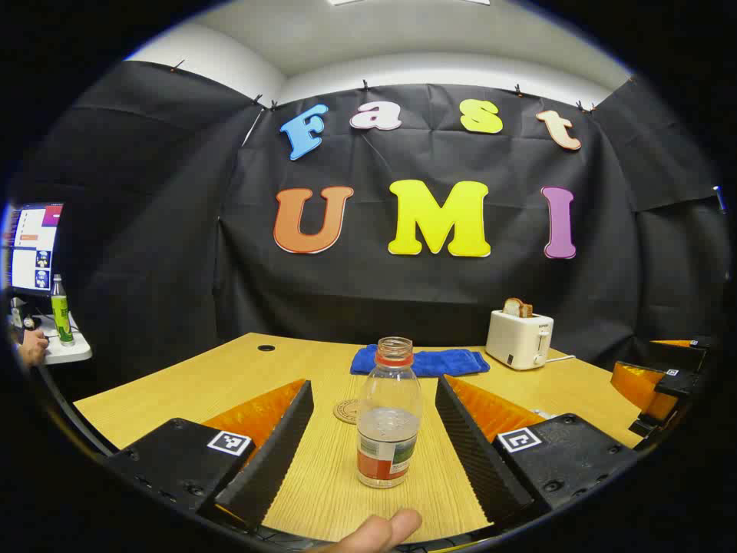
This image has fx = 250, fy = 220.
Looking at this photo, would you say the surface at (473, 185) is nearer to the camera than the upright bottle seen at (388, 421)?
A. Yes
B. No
B.
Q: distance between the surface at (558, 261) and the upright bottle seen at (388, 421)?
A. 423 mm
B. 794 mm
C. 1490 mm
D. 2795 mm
B.
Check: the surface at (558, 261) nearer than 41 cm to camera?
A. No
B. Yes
A.
